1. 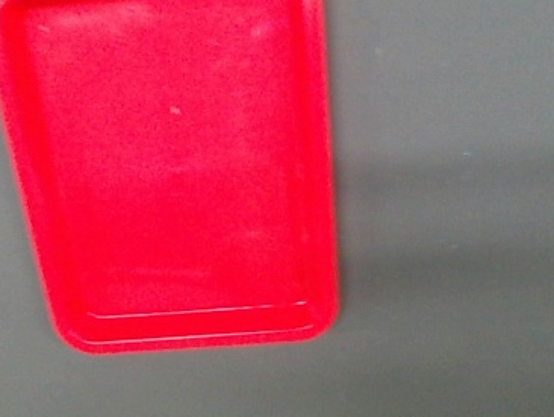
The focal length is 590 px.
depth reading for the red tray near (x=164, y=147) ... 514 mm.
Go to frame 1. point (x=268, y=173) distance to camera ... 521 mm.
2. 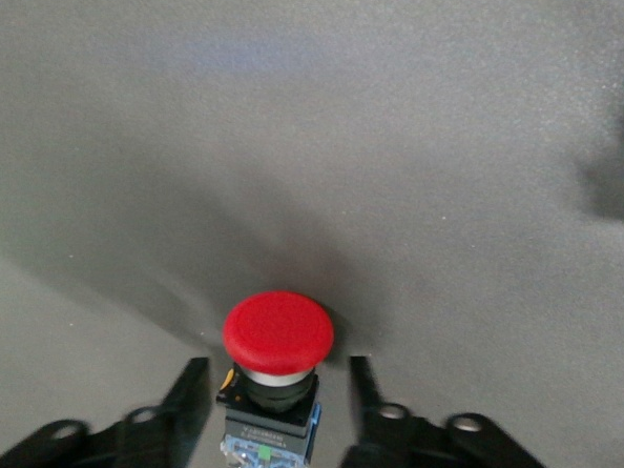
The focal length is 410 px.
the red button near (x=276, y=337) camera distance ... 136 mm.
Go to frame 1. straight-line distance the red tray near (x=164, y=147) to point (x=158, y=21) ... 104 mm.
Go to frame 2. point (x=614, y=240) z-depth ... 127 mm.
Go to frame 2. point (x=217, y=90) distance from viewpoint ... 132 mm.
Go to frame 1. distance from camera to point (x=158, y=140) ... 512 mm.
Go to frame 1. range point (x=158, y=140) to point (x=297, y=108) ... 124 mm.
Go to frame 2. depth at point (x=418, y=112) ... 123 mm.
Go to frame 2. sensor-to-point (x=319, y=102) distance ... 128 mm.
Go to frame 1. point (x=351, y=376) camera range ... 586 mm.
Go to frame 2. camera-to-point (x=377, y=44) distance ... 118 mm.
